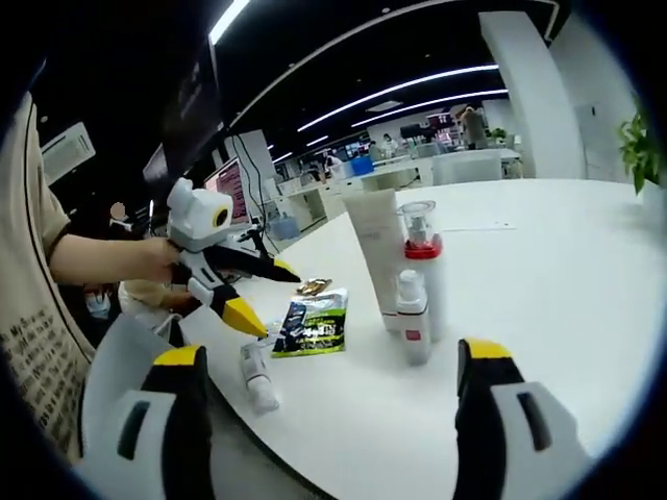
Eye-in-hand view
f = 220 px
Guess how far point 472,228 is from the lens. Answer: Point 472,228 lies at roughly 47.0 centimeters from the camera.
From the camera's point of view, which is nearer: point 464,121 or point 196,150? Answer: When point 464,121 and point 196,150 are compared by distance to the camera, the closer is point 196,150.
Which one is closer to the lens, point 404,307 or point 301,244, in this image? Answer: Between point 301,244 and point 404,307, the nearer to the camera turns out to be point 404,307.
